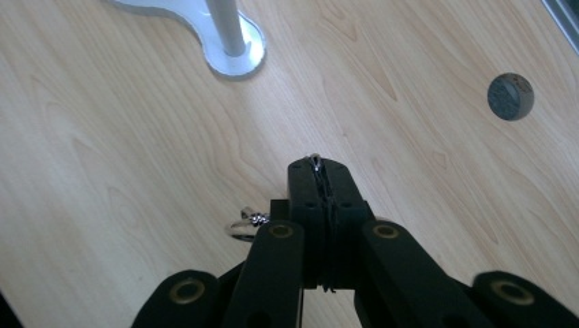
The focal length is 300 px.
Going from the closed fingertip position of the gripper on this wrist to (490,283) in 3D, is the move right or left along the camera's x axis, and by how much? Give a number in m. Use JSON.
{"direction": "right", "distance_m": 0.030}

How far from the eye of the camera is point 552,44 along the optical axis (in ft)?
1.012

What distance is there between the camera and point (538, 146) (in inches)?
11.98

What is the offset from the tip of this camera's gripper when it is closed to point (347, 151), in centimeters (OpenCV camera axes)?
(4.9, -1.9, 17.9)

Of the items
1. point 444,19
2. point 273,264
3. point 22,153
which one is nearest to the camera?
point 273,264

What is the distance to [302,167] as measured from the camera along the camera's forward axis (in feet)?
0.371

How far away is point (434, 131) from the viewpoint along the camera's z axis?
0.978 feet

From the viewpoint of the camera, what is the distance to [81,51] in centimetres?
27.9

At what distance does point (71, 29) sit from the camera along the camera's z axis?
10.99 inches

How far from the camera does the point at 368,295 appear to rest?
0.230 ft

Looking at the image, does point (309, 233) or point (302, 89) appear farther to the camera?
point (302, 89)

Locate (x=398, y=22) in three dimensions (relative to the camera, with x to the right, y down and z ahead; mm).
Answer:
(110, -143, 299)

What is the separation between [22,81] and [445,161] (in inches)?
16.27

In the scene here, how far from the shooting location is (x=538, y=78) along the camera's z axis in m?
0.307

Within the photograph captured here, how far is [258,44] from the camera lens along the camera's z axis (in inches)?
11.02

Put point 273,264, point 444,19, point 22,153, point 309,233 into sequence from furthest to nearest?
point 444,19 > point 22,153 > point 309,233 > point 273,264

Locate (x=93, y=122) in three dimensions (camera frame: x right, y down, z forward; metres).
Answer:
(-0.183, -0.039, 0.277)

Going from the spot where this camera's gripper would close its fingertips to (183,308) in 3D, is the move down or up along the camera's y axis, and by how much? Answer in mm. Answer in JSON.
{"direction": "down", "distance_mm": 19}

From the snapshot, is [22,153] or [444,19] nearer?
[22,153]

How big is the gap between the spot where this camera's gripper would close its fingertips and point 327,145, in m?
0.182

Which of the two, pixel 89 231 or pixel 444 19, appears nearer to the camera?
pixel 89 231

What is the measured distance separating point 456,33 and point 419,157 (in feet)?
0.442

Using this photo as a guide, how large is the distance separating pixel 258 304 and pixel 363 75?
0.921 feet

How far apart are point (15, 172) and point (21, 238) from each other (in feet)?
0.197

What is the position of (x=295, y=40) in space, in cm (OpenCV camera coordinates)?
(0.7, -12.1, 29.2)

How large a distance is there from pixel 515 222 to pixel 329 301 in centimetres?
20.5

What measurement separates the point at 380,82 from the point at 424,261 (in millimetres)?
264
